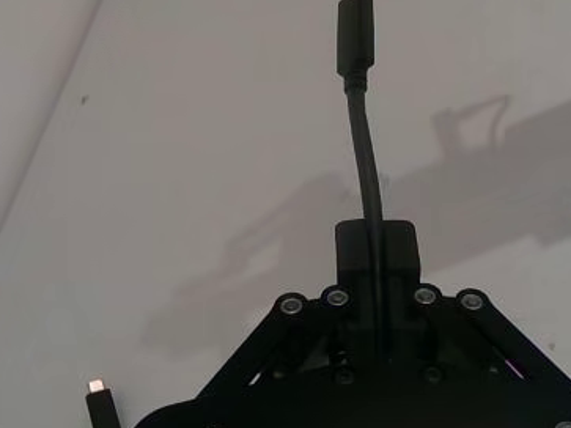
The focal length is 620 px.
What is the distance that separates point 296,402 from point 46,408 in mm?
291

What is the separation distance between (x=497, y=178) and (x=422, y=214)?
41mm

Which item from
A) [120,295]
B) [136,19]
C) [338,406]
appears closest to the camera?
[338,406]

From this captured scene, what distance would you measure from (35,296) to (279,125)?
0.191 m

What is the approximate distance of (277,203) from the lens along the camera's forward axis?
14.12 inches

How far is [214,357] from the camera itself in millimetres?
333

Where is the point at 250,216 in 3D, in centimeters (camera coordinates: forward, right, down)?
(36.4, -1.9, 0.1)

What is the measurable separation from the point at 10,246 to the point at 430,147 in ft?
1.013

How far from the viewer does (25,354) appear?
39.7 centimetres

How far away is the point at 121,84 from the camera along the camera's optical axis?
1.637 feet

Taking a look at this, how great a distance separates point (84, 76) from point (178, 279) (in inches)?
9.85

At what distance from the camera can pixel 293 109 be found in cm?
38.8

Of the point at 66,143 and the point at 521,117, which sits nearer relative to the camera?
the point at 521,117

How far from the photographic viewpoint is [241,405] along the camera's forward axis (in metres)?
0.121

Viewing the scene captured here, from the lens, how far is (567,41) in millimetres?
302

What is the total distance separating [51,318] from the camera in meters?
0.400

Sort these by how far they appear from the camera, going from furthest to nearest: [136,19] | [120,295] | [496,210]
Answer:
1. [136,19]
2. [120,295]
3. [496,210]

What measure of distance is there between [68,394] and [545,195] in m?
0.277

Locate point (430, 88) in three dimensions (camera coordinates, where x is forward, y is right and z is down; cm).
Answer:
(33.7, 8.1, -7.0)

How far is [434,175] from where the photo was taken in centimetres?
31.1

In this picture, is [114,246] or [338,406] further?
[114,246]

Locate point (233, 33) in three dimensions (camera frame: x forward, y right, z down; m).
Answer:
(0.461, -0.038, -0.135)
